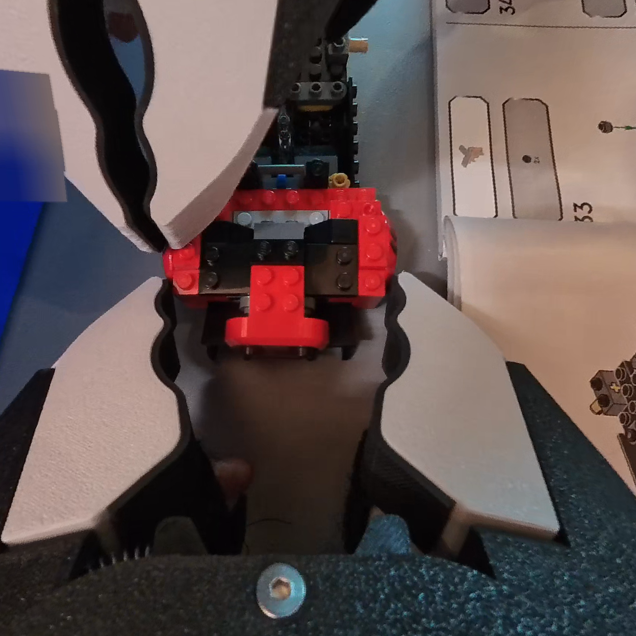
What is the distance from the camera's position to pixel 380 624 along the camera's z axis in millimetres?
49

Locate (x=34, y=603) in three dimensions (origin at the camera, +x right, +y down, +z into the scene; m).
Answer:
(-0.036, 0.036, 0.050)

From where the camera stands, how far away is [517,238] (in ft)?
0.449

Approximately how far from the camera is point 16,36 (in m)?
0.065

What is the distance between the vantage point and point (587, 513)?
6.6cm

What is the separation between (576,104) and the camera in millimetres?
165

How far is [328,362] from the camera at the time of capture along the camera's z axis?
14.1 centimetres

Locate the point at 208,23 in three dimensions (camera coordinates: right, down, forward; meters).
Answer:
(-0.018, -0.048, 0.064)

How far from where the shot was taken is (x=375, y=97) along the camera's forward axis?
0.541 ft

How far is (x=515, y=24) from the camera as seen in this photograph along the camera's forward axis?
0.567 feet

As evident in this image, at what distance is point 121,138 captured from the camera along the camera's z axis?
0.276 feet

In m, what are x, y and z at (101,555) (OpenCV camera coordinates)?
(-0.034, 0.036, 0.061)

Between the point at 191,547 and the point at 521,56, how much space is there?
0.666ft

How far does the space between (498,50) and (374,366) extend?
139 millimetres
